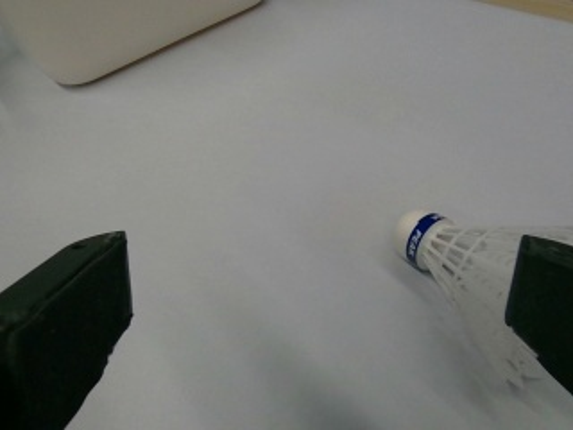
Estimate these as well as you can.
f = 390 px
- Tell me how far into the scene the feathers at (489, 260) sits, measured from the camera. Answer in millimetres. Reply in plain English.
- The estimated depth of the feathers at (489, 260) from the camera is 144 mm.
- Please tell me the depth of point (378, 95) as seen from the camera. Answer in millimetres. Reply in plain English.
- Along the camera's viewing axis, point (378, 95) is 280 mm out.
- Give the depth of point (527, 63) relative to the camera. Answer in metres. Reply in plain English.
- In this image, the depth of point (527, 63) is roughly 0.288 m.
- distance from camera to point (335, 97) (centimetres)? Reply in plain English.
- The range from the camera to point (335, 97) is 28.4 cm.
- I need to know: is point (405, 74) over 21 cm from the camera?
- yep
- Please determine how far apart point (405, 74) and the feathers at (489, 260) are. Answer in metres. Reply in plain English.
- The straight-line distance between point (405, 74) and the feathers at (489, 260) is 0.196 m.
